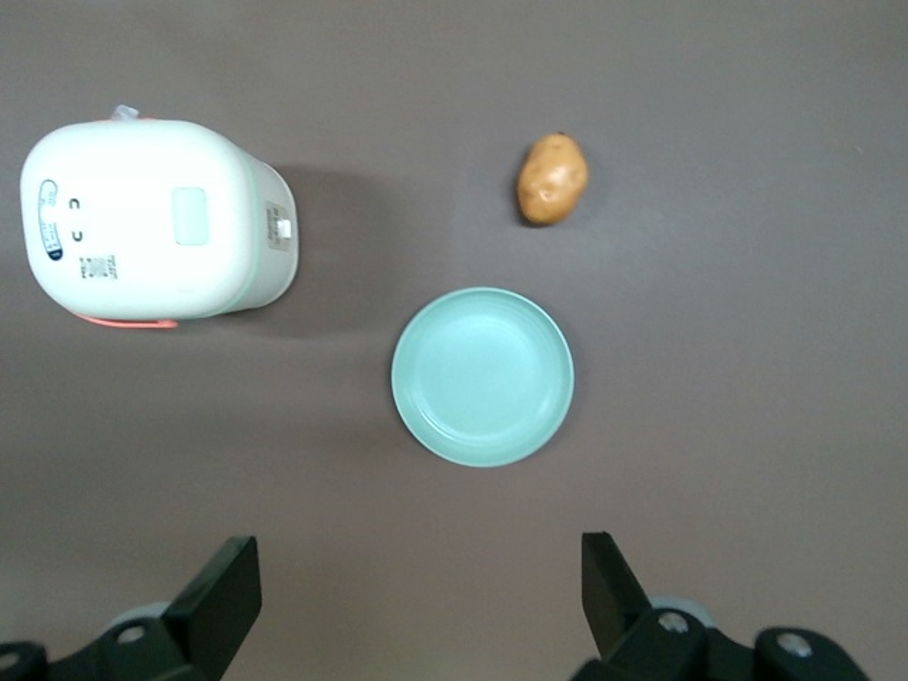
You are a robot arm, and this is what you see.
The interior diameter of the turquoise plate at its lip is 7in.
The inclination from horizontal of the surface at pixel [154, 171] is 4 deg.
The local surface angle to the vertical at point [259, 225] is 1 deg.
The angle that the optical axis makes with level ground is 84 deg.
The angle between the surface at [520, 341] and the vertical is 84 deg.
